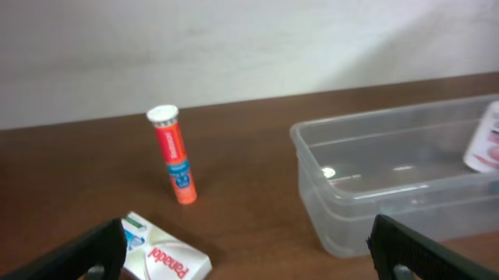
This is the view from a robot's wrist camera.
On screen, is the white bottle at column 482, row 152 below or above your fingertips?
above
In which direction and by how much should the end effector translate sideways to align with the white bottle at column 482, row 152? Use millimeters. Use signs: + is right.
308
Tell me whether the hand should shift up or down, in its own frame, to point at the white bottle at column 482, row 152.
down
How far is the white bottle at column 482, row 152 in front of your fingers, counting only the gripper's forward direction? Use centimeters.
22.1
